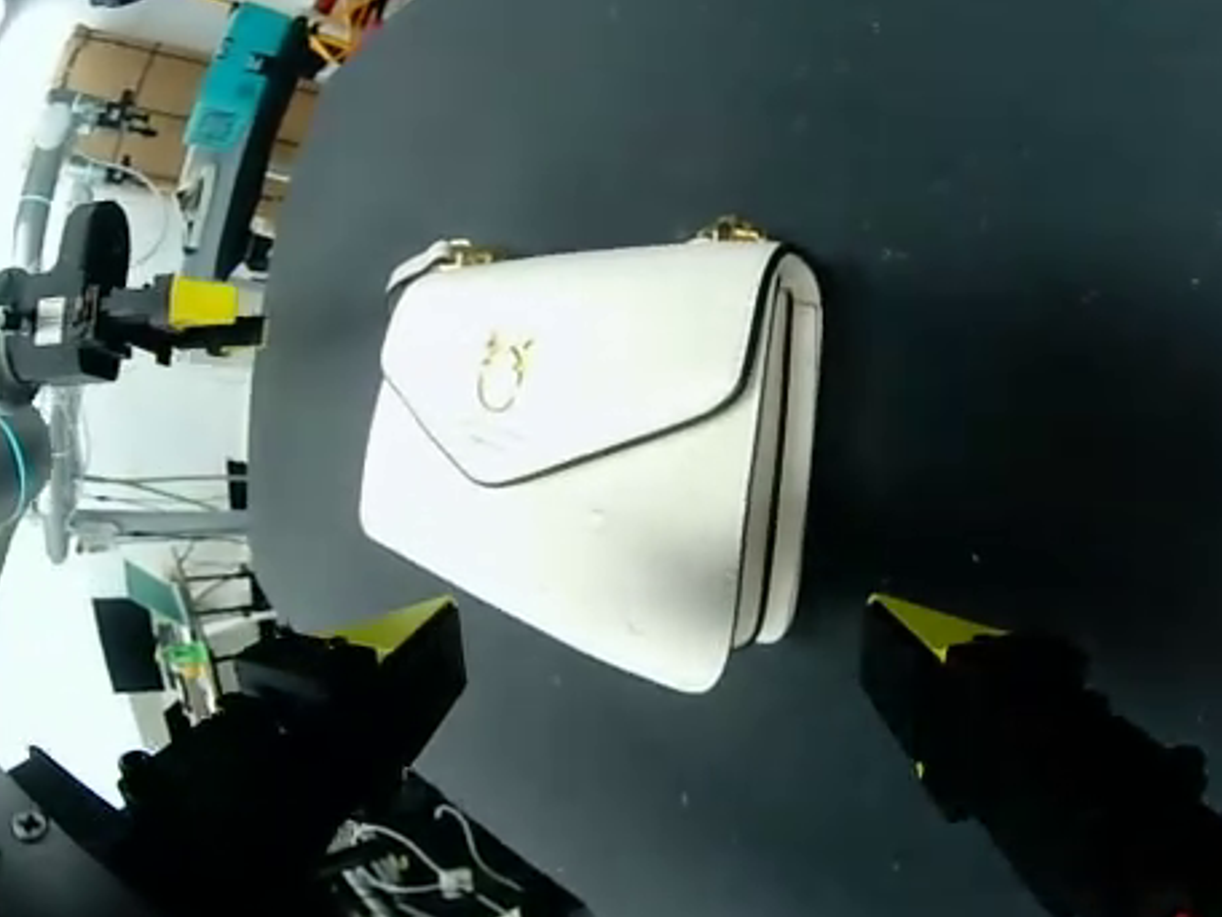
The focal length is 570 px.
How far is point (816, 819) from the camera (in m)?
0.173
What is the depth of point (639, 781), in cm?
22.2
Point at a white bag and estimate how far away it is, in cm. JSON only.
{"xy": [590, 438], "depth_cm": 16.7}
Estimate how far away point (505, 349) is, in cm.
19.9
